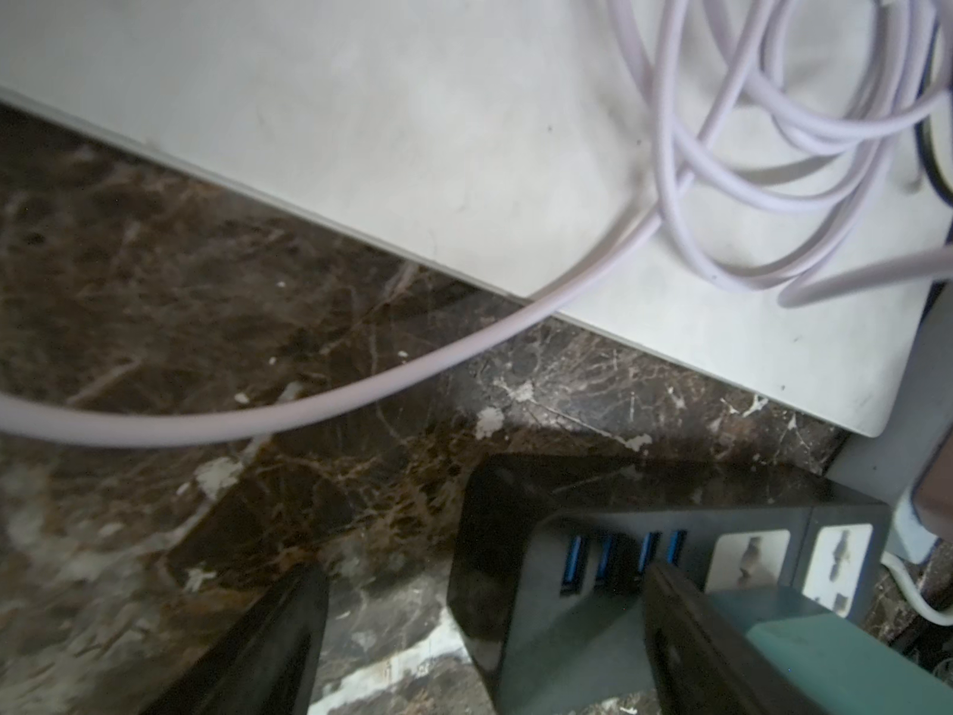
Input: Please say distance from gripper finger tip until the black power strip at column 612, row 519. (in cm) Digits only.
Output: 3.4
